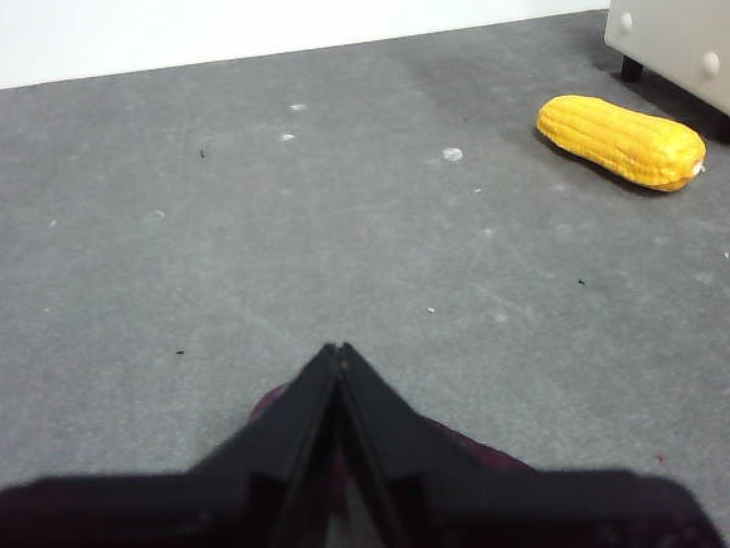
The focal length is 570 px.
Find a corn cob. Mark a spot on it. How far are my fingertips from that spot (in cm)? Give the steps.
Where the fingertips would meet: at (341, 383), depth ≈ 12.3 cm
Corn cob: at (619, 140), depth ≈ 38.1 cm
Forward = object depth − fingertip depth = 38.1 − 12.3 = 25.8 cm
Right of the fingertips ≈ 18.7 cm
Down from the fingertips ≈ -10.0 cm
Total distance = √(forward² + right² + down²) = √(25.8² + 18.7² + (-10.0)²) = 33.4 cm
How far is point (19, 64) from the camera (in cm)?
68.0
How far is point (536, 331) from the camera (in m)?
0.287
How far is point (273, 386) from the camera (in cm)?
27.3
